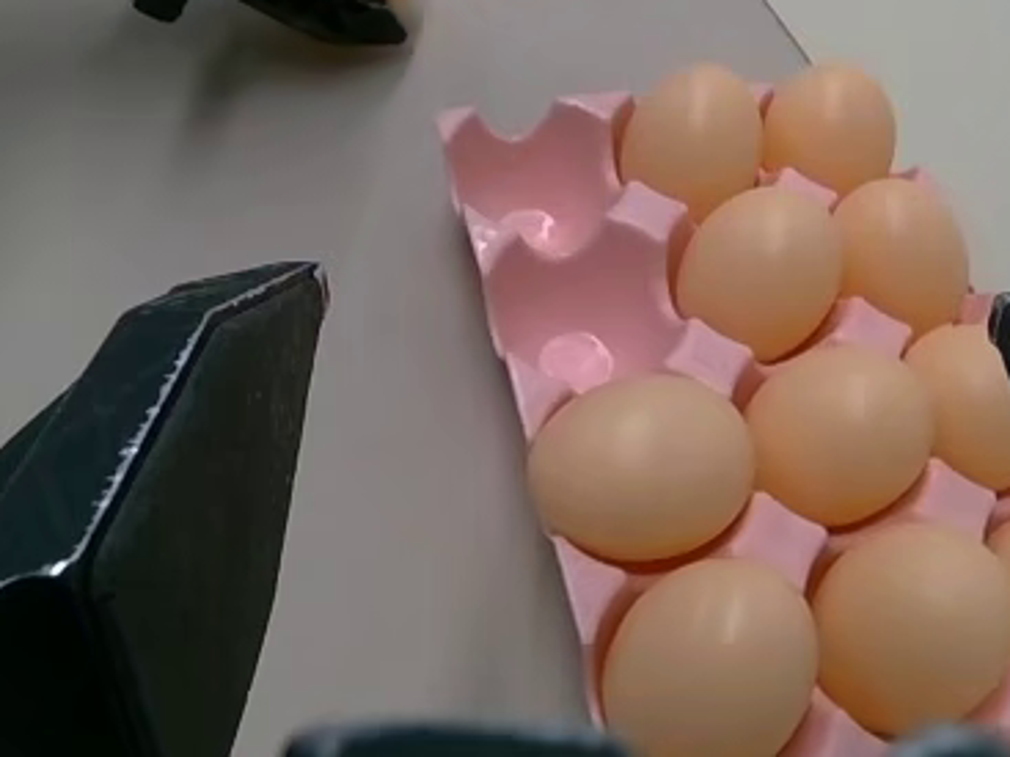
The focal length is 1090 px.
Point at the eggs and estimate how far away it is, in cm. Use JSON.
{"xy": [645, 466], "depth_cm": 21.1}
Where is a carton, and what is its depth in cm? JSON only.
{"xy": [549, 282], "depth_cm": 28.2}
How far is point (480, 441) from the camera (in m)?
0.274
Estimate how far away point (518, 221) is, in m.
0.305
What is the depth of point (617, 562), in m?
0.214
